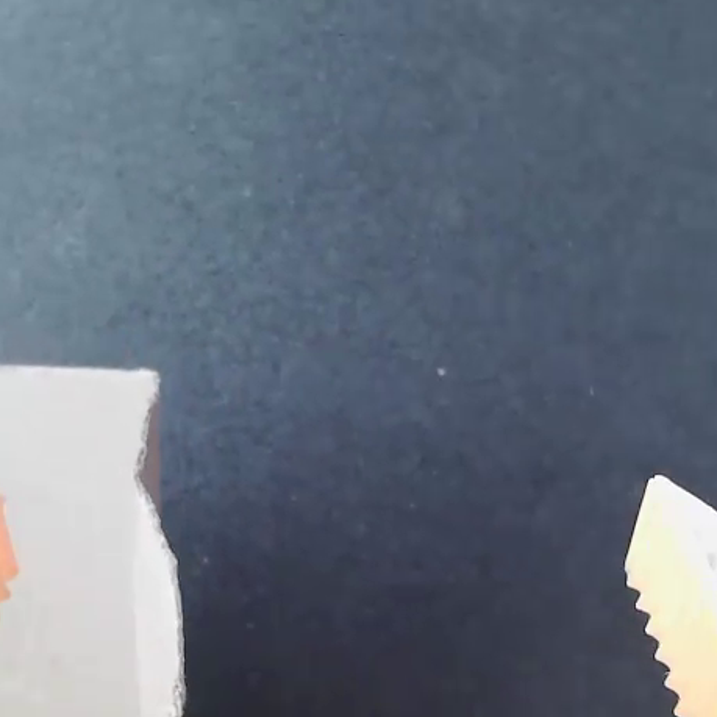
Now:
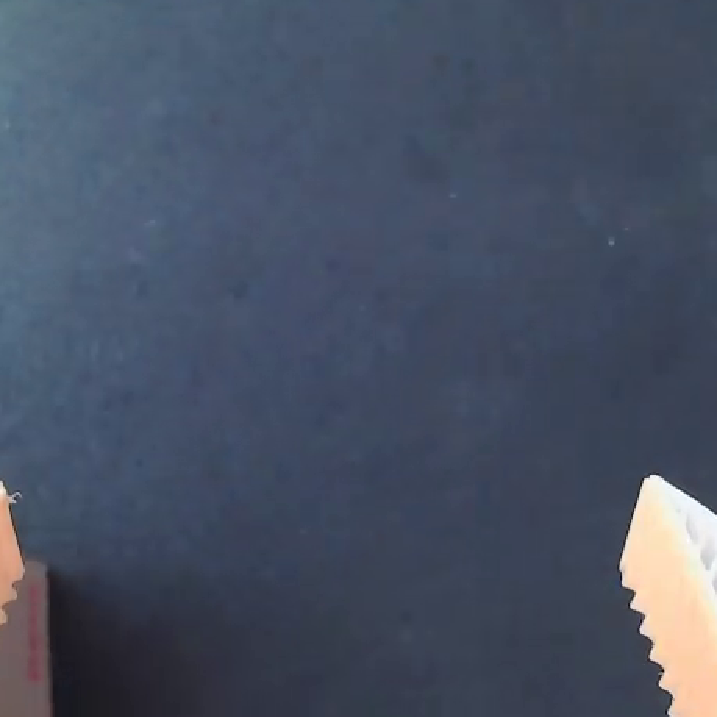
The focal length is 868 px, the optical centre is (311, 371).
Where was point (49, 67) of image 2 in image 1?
[302, 123]
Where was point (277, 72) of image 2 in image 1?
[594, 195]
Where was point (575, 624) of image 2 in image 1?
out of view
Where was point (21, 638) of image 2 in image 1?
out of view
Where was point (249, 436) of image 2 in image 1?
[533, 659]
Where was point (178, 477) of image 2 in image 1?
[447, 694]
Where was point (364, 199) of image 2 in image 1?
[688, 387]
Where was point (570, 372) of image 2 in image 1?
out of view
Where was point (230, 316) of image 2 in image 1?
[528, 513]
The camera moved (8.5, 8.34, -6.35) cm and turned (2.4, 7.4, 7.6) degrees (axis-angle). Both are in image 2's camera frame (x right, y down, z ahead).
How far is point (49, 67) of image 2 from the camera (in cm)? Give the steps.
Same point in image 1: (302, 123)
Lens distortion: too large to triangulate
Depth by eye: about 45.8 cm
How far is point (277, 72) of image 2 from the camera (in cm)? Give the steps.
Same point in image 1: (594, 195)
Lens distortion: too large to triangulate
Depth by eye: about 43.1 cm
